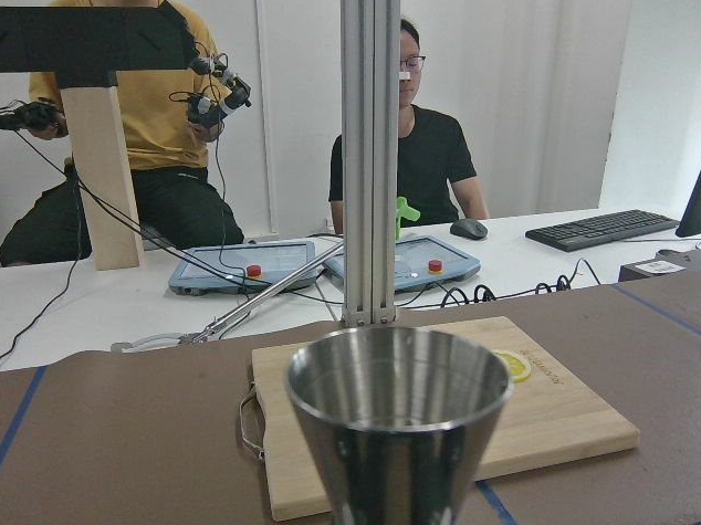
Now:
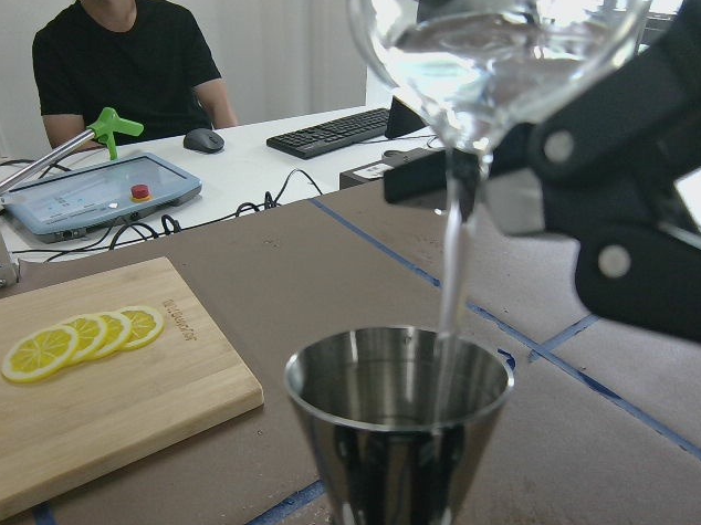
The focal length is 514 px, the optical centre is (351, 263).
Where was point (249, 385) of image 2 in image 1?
[627, 426]
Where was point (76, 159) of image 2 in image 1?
hidden
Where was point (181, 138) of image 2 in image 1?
[448, 225]
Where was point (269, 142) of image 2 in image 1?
[529, 233]
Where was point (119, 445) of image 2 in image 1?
[535, 450]
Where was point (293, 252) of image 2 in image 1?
[613, 328]
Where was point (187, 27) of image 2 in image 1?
[454, 133]
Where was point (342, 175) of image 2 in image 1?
[623, 267]
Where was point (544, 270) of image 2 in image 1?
out of view
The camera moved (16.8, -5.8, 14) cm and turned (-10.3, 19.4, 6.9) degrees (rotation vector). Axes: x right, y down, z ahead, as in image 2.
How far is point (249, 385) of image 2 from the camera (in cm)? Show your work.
Same point in image 1: (627, 426)
Lens distortion: small
With the camera's turn undone = (627, 426) rotated by (10.3, -19.4, -6.9) degrees = (435, 297)
Parallax in x = 435 - 249 = 186 px
Pixels from centre = 435 - 351 = 84 px
Depth = (focal length · move right - pixels from centre · move ahead) / parallax = (514 · 16.8 - 84 · 14) / 186 = (8635.2 - 1176) / 186 = 7459.2 / 186 = 40.1 cm
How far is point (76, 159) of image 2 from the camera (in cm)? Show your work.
Same point in image 1: hidden, so can't triangulate
Depth ≈ 109.4 cm
